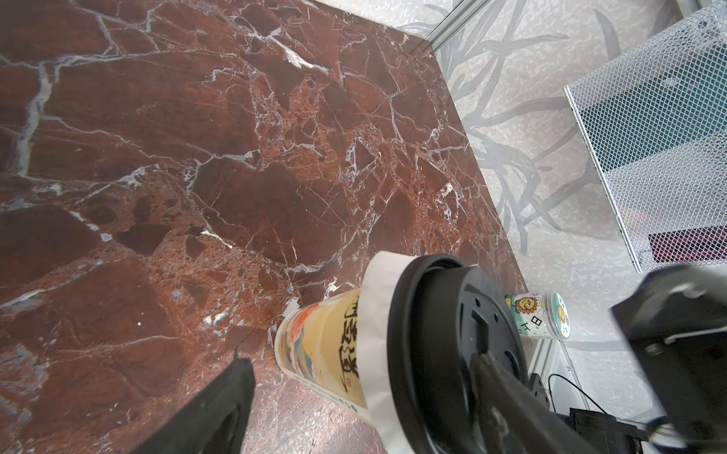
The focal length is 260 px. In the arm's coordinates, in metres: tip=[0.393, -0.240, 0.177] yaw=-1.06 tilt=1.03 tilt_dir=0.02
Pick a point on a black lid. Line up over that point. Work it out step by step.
Black lid: pixel (432, 353)
Where the gripper would land: (362, 370)
Gap right in the image ≈ 0.013 m
Gap up in the image ≈ 0.005 m
Image right, in the arm's axes = (cos(yaw), sin(yaw)) = (cos(-1.06), sin(-1.06)) = (0.489, -0.872)
Image up, in the arm's axes = (-sin(yaw), cos(yaw)) = (0.872, 0.489)
Move = gap right × image right + gap up × image up = 0.013 × (0.489, -0.872) + 0.005 × (0.872, 0.489) = (0.011, -0.009) m
Goal = tip + move = (0.393, -0.240) + (0.011, -0.009) = (0.404, -0.249) m
Length of the move = √(0.011² + (-0.009)²) = 0.014 m
Lined up already (within 0.02 m)? 0.014 < 0.02, so yes
